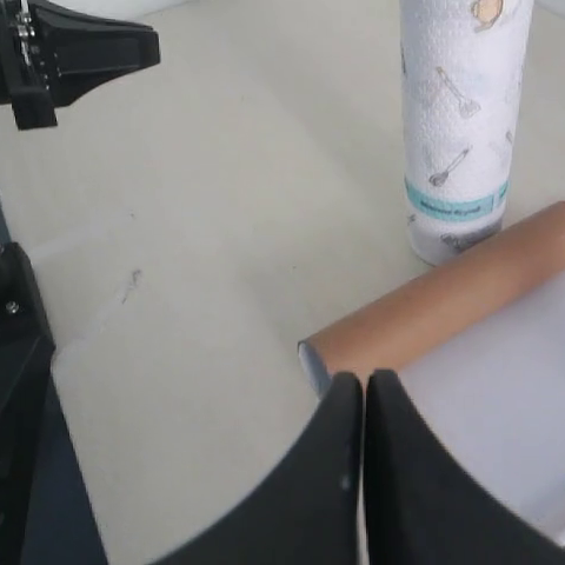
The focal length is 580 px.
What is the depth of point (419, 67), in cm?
37.1
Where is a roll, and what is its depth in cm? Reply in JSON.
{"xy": [465, 107], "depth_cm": 37.5}
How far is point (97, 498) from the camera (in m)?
0.375
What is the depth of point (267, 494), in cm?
7.3
